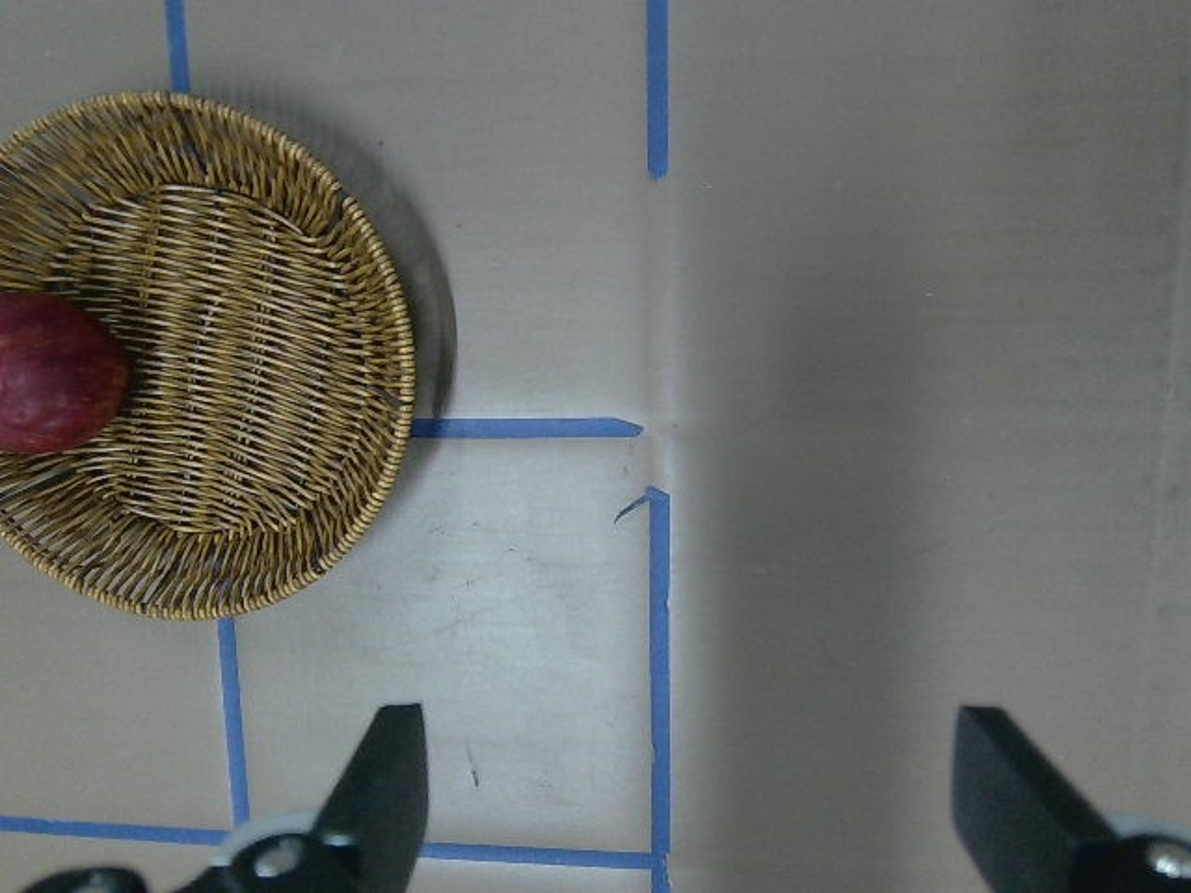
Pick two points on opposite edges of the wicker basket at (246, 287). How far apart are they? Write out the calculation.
Physical span ≈ 24.6 cm
Opposite edges: (207, 101), (207, 616)
Apparent span = 616 - 101 = 515 px
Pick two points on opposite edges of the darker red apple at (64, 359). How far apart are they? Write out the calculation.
Physical span ≈ 7.0 cm
Opposite edges: (64, 298), (64, 449)
Apparent span = 449 - 298 = 151 px
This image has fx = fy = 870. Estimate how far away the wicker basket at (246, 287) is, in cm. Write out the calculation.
Depth = focal length × physical span / apparent span = 870 × 24.6 / 515 = 41.6 cm
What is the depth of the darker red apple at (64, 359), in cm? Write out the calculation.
Depth = focal length × physical span / apparent span = 870 × 7.0 / 151 = 40.3 cm
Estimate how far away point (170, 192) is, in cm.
43.0
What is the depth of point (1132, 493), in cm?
41.8
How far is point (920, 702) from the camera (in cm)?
45.0
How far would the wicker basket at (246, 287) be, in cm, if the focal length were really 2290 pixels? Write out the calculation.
Depth = focal length × physical span / apparent span = 2290 × 24.6 / 515 = 109.4 cm
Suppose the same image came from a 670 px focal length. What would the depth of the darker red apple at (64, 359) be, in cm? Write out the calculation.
Depth = focal length × physical span / apparent span = 670 × 7.0 / 151 = 31.1 cm
